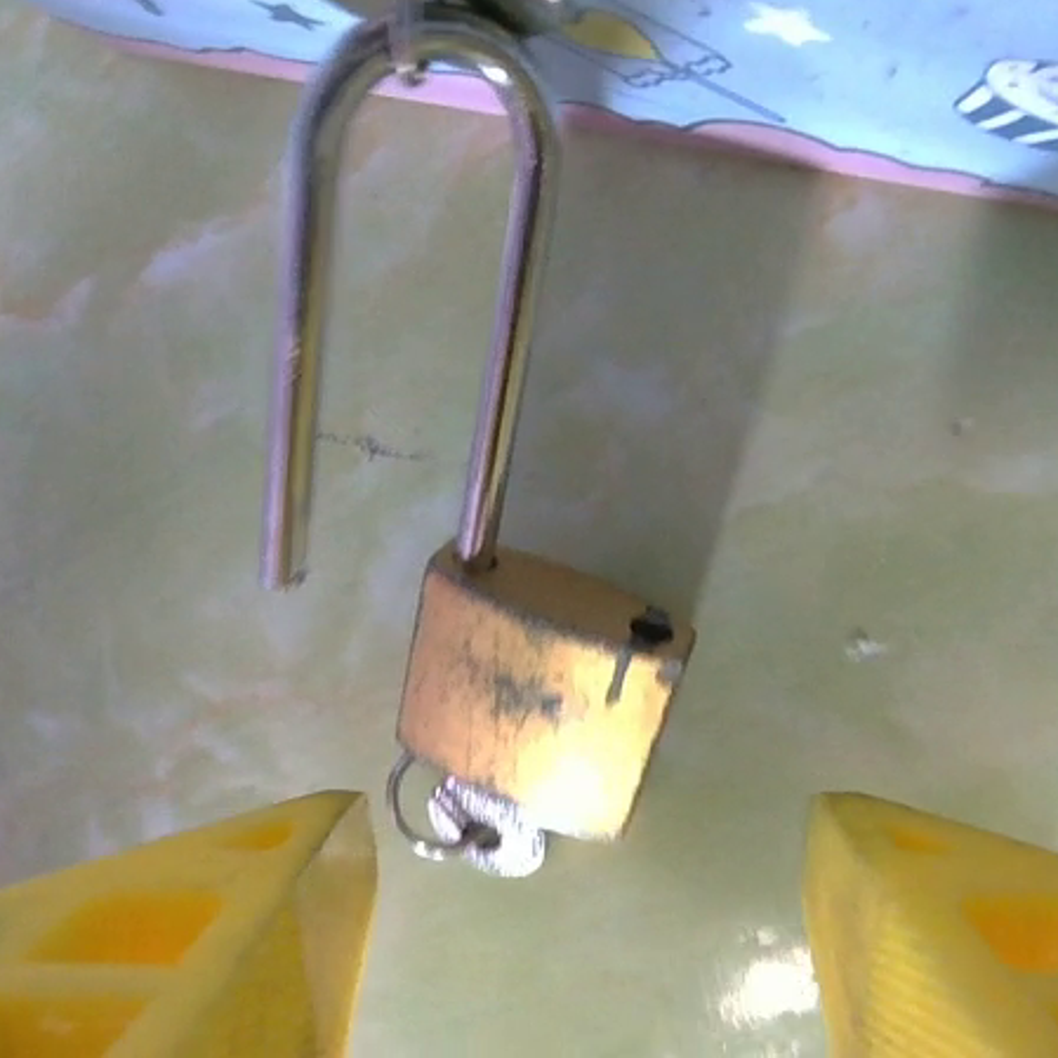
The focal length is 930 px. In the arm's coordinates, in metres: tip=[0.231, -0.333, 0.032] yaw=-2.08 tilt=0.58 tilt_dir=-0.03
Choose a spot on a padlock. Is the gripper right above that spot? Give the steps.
Padlock: pixel (545, 670)
Going straight down, the gripper lands at: (598, 768)
Offset right in the picture ≈ -0.005 m
Offset up in the picture ≈ 0.011 m
Picture right, in the arm's axes = (cos(yaw), sin(yaw)) = (cos(-2.08), sin(-2.08)) = (-0.487, -0.873)
Picture up, in the arm's axes = (-sin(yaw), cos(yaw)) = (0.873, -0.487)
Move = offset right · picture right + offset up · picture up = -0.005 · (-0.487, -0.873) + 0.011 · (0.873, -0.487) = (0.012, -0.001) m
Goal = tip + move = (0.231, -0.333) + (0.012, -0.001) = (0.243, -0.334) m
Distance to move = √(0.012² + (-0.001)²) = 0.012 m
Lined up (within 0.02 m)? 0.012 < 0.02, so yes
